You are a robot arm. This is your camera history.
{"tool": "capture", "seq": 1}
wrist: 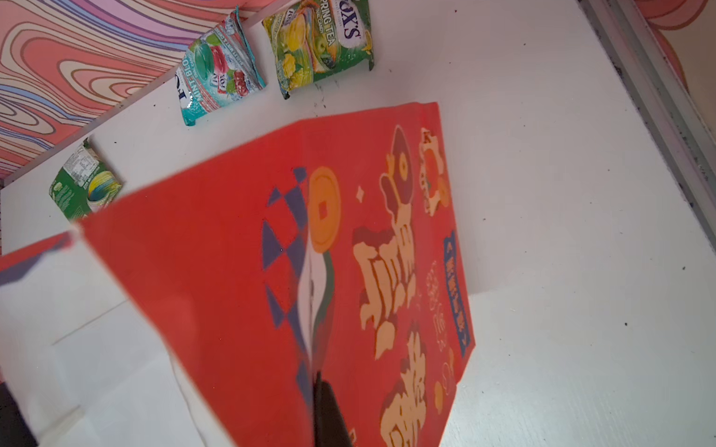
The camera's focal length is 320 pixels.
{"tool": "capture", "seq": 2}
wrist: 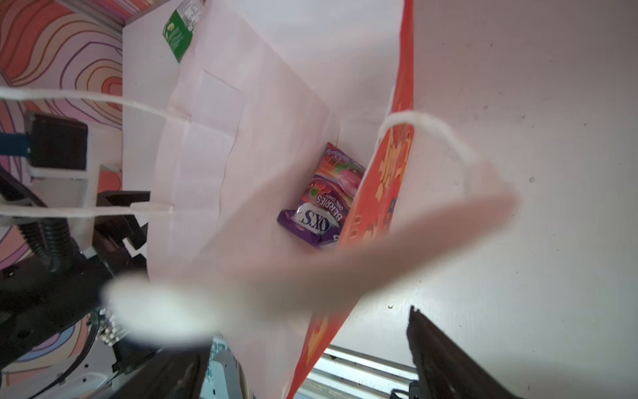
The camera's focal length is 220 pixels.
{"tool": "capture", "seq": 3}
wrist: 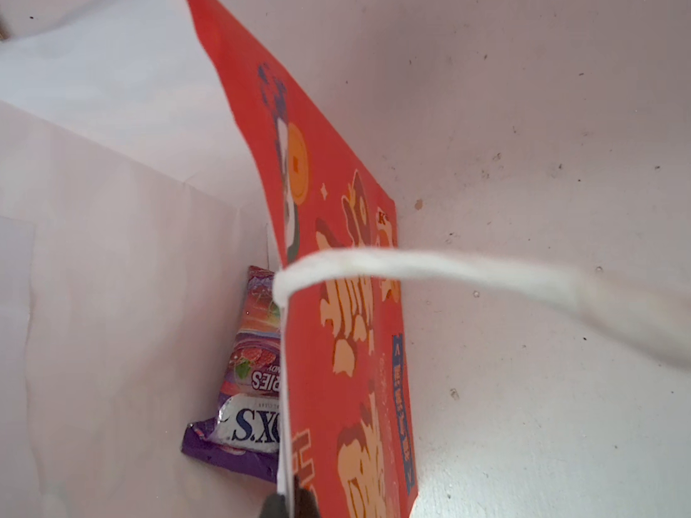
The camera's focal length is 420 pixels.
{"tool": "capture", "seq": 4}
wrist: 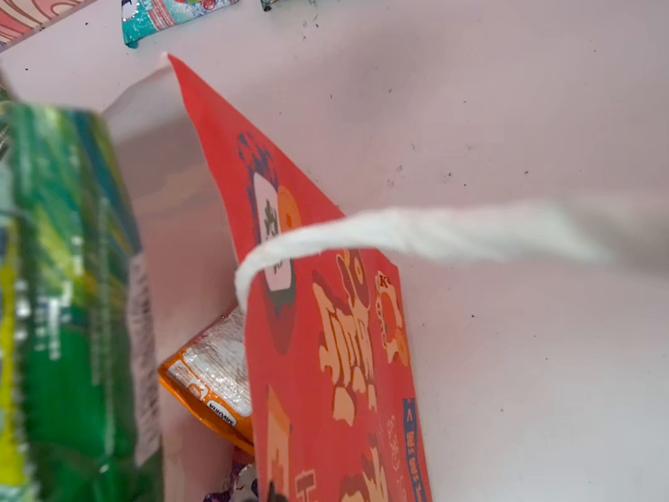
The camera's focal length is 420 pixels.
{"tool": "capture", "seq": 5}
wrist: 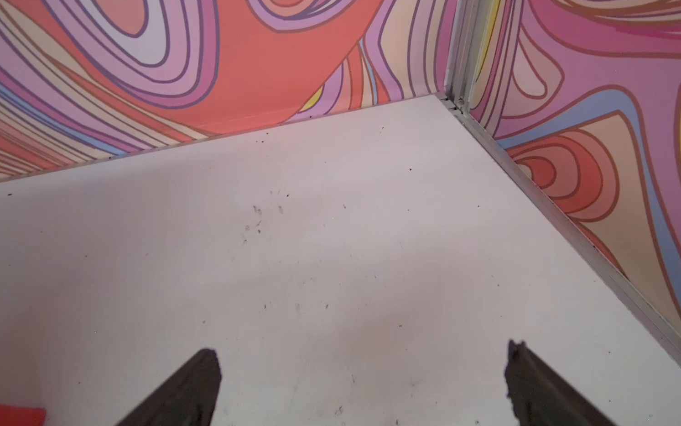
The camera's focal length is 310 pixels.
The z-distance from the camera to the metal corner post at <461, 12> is 44.0 cm.
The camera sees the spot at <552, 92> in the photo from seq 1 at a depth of 38.5 cm.
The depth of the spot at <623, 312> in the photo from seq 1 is 34.9 cm.
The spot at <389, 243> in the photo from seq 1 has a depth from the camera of 14.4 cm.
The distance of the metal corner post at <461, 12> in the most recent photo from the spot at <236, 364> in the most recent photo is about 51.4 cm.
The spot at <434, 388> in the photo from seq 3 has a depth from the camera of 32.6 cm.
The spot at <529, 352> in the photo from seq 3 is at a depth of 31.7 cm.
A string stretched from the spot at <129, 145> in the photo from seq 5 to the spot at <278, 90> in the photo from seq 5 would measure 23.4 cm.
